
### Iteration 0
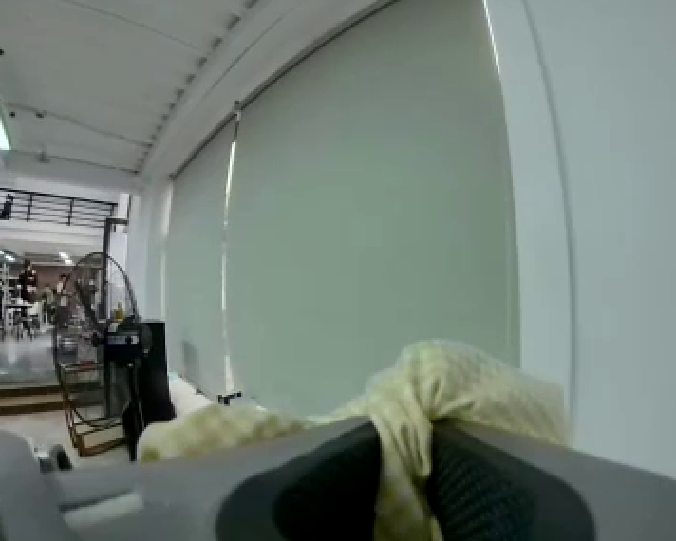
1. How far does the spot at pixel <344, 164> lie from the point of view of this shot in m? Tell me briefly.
About 1.087 m from the camera.

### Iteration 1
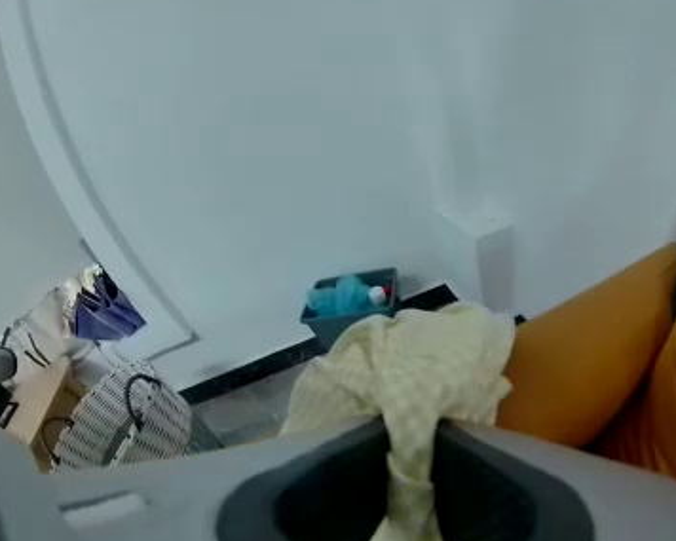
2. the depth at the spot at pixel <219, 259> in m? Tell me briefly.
The camera is 0.833 m from the spot at pixel <219, 259>.
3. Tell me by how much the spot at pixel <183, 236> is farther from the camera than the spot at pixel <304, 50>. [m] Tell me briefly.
It's 0.186 m deeper.
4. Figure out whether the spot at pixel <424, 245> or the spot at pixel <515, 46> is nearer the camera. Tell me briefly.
The spot at pixel <515, 46>, by the look of it.
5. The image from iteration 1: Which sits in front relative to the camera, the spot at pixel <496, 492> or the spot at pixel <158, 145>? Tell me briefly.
The spot at pixel <496, 492> is closer to the camera.
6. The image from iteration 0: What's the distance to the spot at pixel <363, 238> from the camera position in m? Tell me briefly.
It's 0.991 m away.
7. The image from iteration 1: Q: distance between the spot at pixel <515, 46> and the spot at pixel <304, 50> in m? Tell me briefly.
That's roughly 0.470 m.
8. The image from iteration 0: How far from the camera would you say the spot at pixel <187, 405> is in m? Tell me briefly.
The spot at pixel <187, 405> sits about 2.172 m away.
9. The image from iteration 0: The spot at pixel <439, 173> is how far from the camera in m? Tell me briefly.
The camera is 0.783 m from the spot at pixel <439, 173>.
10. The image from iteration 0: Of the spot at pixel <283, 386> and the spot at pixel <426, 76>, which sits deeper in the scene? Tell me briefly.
The spot at pixel <283, 386> is further away.
